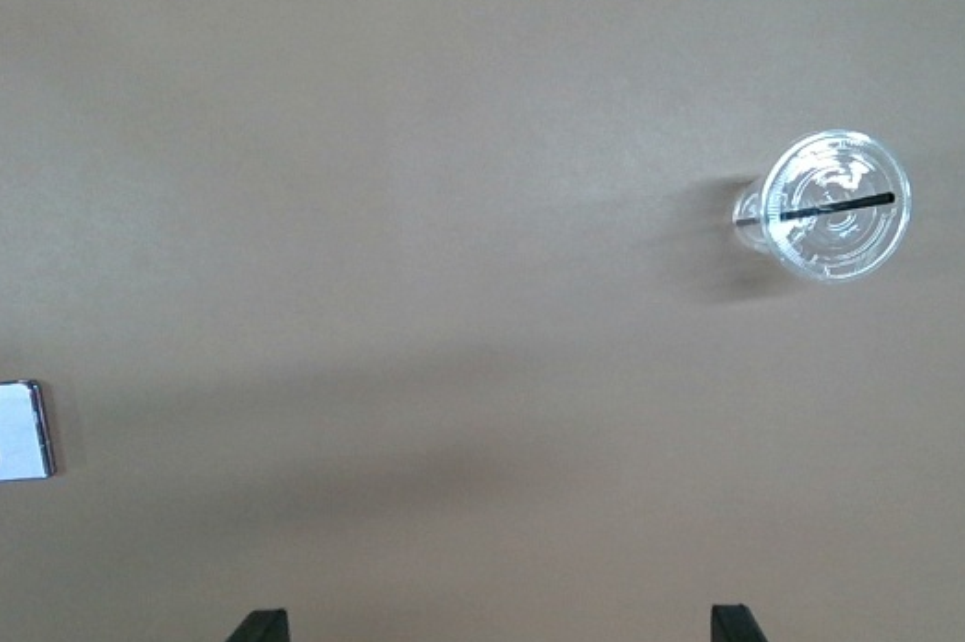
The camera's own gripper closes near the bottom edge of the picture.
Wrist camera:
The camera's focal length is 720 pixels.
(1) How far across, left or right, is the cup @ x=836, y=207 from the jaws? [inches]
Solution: Right: 7.9 inches.
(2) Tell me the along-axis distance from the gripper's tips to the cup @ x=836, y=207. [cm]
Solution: 31.1 centimeters.
